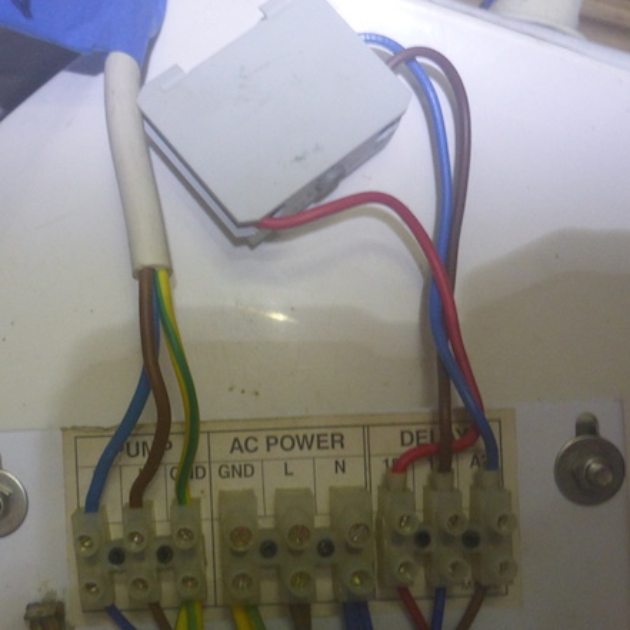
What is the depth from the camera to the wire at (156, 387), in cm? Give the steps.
Opposite edges: (151, 268), (142, 506)
Real size across the line of sight ≈ 4.9 cm
Apparent size = √((151 - 142)² + (506 - 268)²) = 238 px
Focal length ≈ 920 px
Distance from the camera = focal length · real size / apparent size = 920 · 4.9 / 238 = 18.9 cm
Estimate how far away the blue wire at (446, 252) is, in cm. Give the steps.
Opposite edges: (400, 43), (499, 466)
Real size across the line of sight ≈ 9.0 cm
Apparent size = √((499 - 400)² + (466 - 43)²) = 434 px
Distance from the camera = focal length · real size / apparent size = 920 · 9.0 / 434 = 19.1 cm
